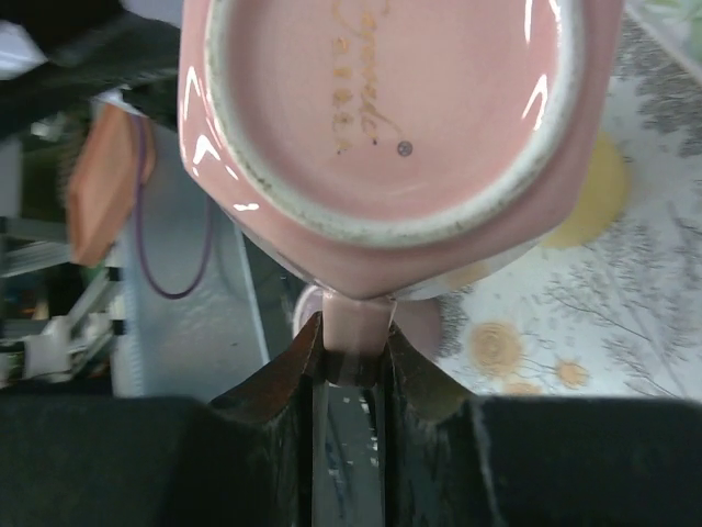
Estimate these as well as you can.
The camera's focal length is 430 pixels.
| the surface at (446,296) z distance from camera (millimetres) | 342 |
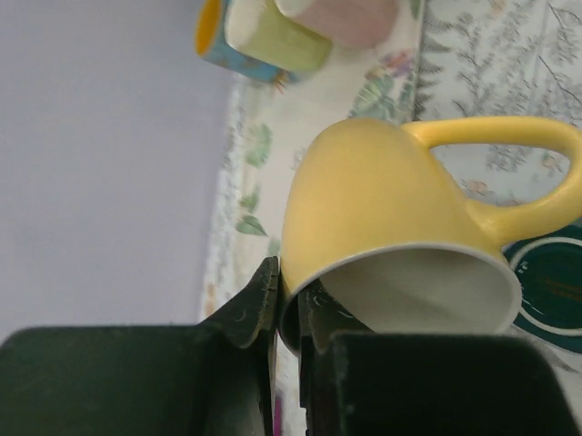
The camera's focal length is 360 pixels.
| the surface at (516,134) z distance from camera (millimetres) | 122 |
